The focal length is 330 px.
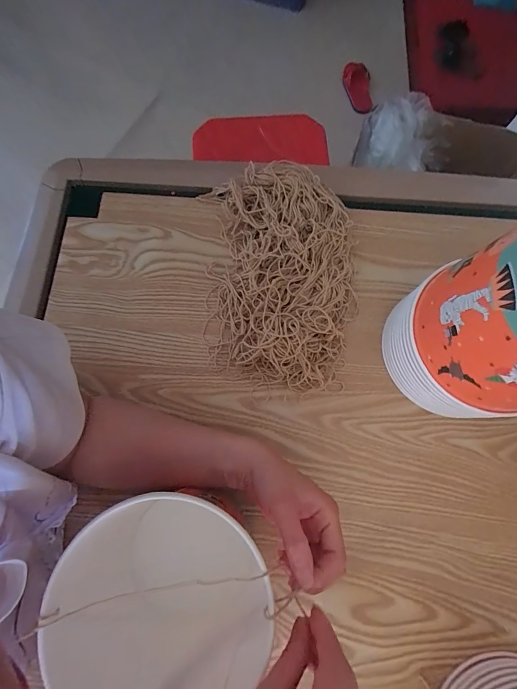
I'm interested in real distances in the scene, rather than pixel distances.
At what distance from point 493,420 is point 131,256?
50.2 cm

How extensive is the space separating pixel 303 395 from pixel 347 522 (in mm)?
146

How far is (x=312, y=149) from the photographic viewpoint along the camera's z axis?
815mm

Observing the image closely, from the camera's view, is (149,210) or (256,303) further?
(149,210)

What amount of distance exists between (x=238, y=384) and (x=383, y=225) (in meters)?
0.291

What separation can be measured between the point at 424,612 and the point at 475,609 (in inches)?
2.17

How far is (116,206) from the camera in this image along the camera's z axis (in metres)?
0.469

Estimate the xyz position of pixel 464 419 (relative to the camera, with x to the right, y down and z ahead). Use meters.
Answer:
(0.244, 0.089, 0.392)

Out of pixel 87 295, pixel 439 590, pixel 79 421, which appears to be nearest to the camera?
pixel 79 421

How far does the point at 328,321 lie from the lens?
1.280 feet

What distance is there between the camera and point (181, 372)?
0.412 meters

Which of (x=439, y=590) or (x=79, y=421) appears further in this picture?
(x=439, y=590)

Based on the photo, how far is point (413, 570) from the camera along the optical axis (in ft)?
1.171

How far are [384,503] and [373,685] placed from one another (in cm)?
17.1

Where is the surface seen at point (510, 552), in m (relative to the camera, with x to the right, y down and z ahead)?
(0.274, 0.227, 0.360)

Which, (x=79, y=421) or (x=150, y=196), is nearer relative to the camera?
(x=79, y=421)

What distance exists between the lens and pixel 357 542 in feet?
1.192

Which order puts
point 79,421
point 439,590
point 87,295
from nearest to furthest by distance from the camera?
point 79,421 < point 439,590 < point 87,295

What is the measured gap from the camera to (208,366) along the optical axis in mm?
411

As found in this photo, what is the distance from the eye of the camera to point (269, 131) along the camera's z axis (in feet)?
2.549

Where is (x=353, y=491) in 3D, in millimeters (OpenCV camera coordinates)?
(108, 167, 375)

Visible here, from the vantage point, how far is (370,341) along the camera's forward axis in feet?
1.365

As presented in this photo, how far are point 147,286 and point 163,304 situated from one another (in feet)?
0.108
